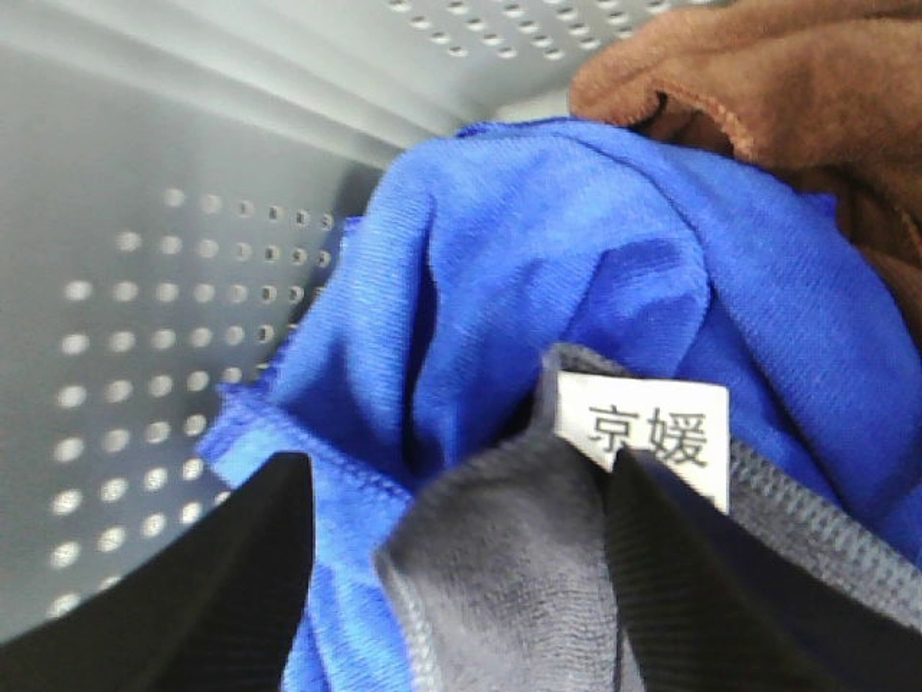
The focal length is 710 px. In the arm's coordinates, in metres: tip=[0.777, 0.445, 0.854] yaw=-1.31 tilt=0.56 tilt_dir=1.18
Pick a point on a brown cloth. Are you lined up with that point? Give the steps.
Brown cloth: at (778, 85)
Going straight down, the gripper lands at: (486, 484)
Error right in the picture ≈ 0.045 m
Error up in the picture ≈ 0.085 m
Picture right, in the arm's axes = (cos(yaw), sin(yaw)) = (cos(-1.31), sin(-1.31)) = (0.258, -0.966)
Picture up, in the arm's axes = (-sin(yaw), cos(yaw)) = (0.966, 0.258)
Move = error right × picture right + error up × picture up = 0.045 × (0.258, -0.966) + 0.085 × (0.966, 0.258) = (0.094, -0.022) m
New position = tip + move = (0.777, 0.445) + (0.094, -0.022) = (0.871, 0.423) m
Distance to move = √(0.094² + (-0.022)²) = 0.097 m
Lined up (within 0.02 m)? 0.097 ≥ 0.02, so no
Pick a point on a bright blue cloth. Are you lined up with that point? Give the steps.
Bright blue cloth: at (578, 274)
Going straight down, the gripper lands at: (486, 484)
Error right in the picture ≈ 0.006 m
Error up in the picture ≈ 0.040 m
Picture right, in the arm's axes = (cos(yaw), sin(yaw)) = (cos(-1.31), sin(-1.31)) = (0.258, -0.966)
Picture up, in the arm's axes = (-sin(yaw), cos(yaw)) = (0.966, 0.258)
Move = error right × picture right + error up × picture up = 0.006 × (0.258, -0.966) + 0.040 × (0.966, 0.258) = (0.040, 0.005) m
New position = tip + move = (0.777, 0.445) + (0.040, 0.005) = (0.817, 0.450) m
Distance to move = √(0.040² + 0.005²) = 0.040 m
Lined up (within 0.02 m)? 0.040 ≥ 0.02, so no
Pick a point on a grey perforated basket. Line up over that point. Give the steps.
Grey perforated basket: at (130, 218)
Going straight down, the gripper lands at: (486, 484)
Error right in the picture ≈ -0.074 m
Error up in the picture ≈ 0.049 m
Picture right, in the arm's axes = (cos(yaw), sin(yaw)) = (cos(-1.31), sin(-1.31)) = (0.258, -0.966)
Picture up, in the arm's axes = (-sin(yaw), cos(yaw)) = (0.966, 0.258)
Move = error right × picture right + error up × picture up = -0.074 × (0.258, -0.966) + 0.049 × (0.966, 0.258) = (0.028, 0.084) m
New position = tip + move = (0.777, 0.445) + (0.028, 0.084) = (0.805, 0.529) m
Distance to move = √(0.028² + 0.084²) = 0.089 m
Lined up to begin with (within 0.02 m)? 0.089 ≥ 0.02, so no
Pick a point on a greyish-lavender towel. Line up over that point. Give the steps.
Greyish-lavender towel: at (497, 570)
Going straight down, the gripper lands at: (486, 484)
Error right in the picture ≈ 0.000 m
Error up in the picture ≈ -0.018 m
Picture right, in the arm's axes = (cos(yaw), sin(yaw)) = (cos(-1.31), sin(-1.31)) = (0.258, -0.966)
Picture up, in the arm's axes = (-sin(yaw), cos(yaw)) = (0.966, 0.258)
Move = error right × picture right + error up × picture up = 0.000 × (0.258, -0.966) + (-0.018) × (0.966, 0.258) = (-0.017, -0.005) m
New position = tip + move = (0.777, 0.445) + (-0.017, -0.005) = (0.760, 0.440) m
Distance to move = √((-0.017)² + (-0.005)²) = 0.018 m
Lined up to begin with (within 0.02 m)? 0.018 < 0.02, so yes
